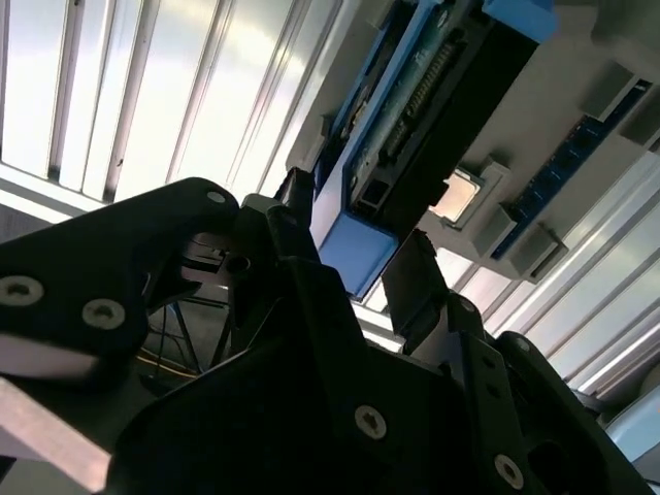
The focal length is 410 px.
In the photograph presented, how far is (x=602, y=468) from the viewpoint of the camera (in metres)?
0.082

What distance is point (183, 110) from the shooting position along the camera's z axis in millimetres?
270

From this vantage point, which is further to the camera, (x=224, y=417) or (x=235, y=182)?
(x=235, y=182)

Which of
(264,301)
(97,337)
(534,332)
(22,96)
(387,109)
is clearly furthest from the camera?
(534,332)

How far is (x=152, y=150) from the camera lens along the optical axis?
0.935 feet

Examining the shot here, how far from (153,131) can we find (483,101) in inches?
9.25

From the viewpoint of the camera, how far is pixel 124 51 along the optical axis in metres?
0.251

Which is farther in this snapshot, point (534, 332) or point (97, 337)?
point (534, 332)

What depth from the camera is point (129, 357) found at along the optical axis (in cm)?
6.3

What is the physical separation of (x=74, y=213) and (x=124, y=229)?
27.7cm

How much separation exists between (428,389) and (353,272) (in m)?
0.055

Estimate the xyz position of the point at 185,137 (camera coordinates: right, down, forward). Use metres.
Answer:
(-0.098, -0.074, 0.280)

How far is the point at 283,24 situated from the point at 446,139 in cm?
17.0

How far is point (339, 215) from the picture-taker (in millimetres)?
128

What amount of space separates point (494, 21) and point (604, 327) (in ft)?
1.158

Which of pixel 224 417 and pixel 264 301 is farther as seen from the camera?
pixel 264 301

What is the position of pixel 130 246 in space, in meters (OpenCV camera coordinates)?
(-0.038, 0.000, 0.078)

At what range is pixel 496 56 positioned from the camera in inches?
4.20

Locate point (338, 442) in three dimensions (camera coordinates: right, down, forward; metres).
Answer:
(0.002, 0.028, 0.058)

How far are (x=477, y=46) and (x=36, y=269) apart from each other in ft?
0.361

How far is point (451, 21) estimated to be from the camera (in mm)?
110

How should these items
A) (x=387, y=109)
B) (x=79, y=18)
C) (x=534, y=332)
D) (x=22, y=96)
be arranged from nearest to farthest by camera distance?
1. (x=387, y=109)
2. (x=79, y=18)
3. (x=22, y=96)
4. (x=534, y=332)

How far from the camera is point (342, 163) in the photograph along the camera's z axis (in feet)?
0.494
